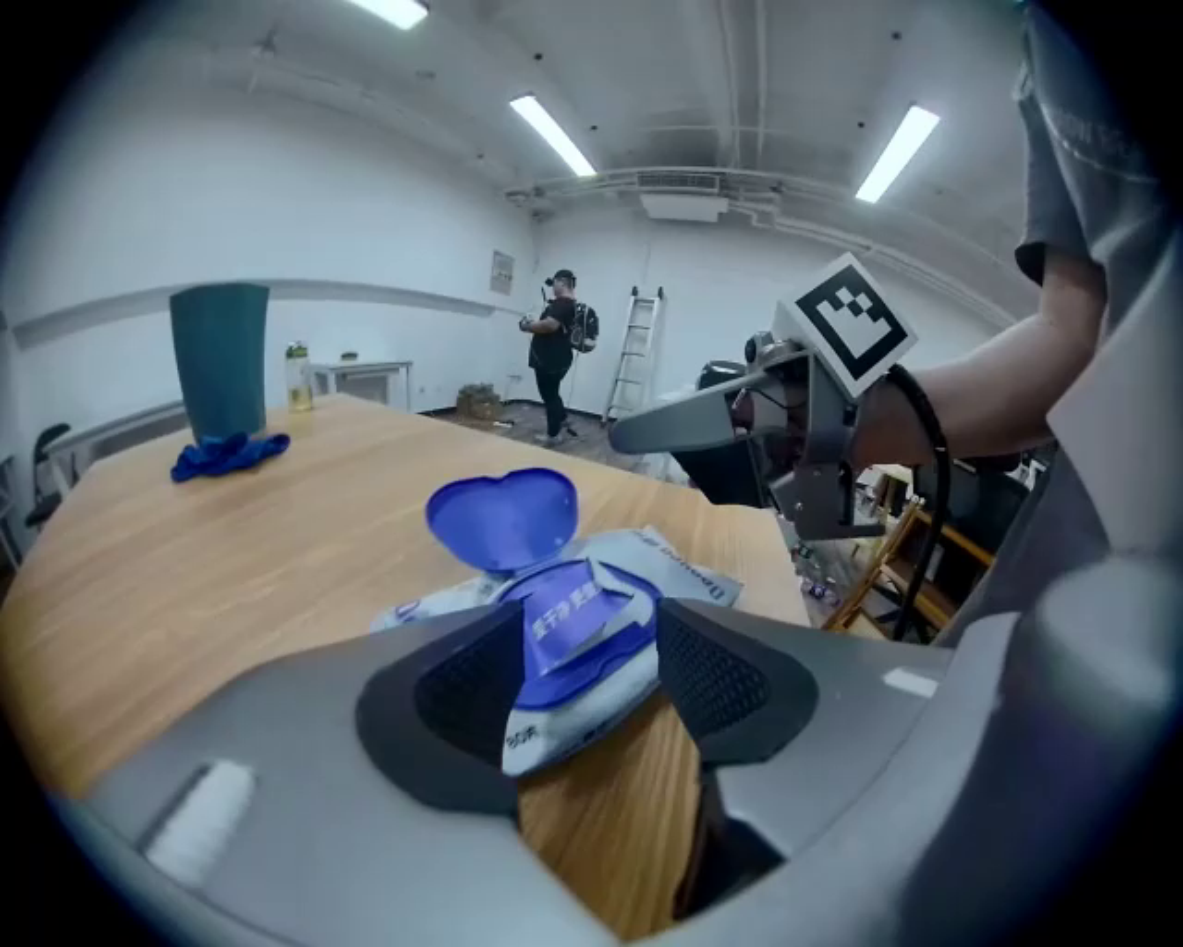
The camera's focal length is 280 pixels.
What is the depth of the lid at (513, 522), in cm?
18.7
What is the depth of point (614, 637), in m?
0.130
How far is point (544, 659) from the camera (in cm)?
11.2
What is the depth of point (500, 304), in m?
3.530
